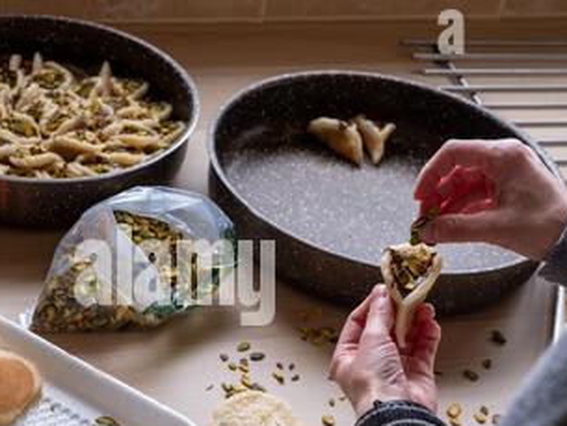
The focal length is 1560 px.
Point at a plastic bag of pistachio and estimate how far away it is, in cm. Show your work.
Location: (136, 263)
Edge pixels: (34, 309), (229, 220)
Size in the image = √((229 - 34)² + (309 - 220)²) = 214 px
Physical size ≈ 16.2 cm
Depth = focal length · physical size / size in the image = 1560 · 16.2 / 214 = 118.1 cm
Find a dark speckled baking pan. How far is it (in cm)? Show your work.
Location: (342, 192)
Edge pixels: (212, 125), (532, 263)
Size in the image = √((532 - 212)² + (263 - 125)²) = 348 px
Physical size ≈ 29.8 cm
Depth = focal length · physical size / size in the image = 1560 · 29.8 / 348 = 133.6 cm
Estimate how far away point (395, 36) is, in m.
1.630
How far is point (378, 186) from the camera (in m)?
1.347
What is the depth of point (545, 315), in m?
1.250
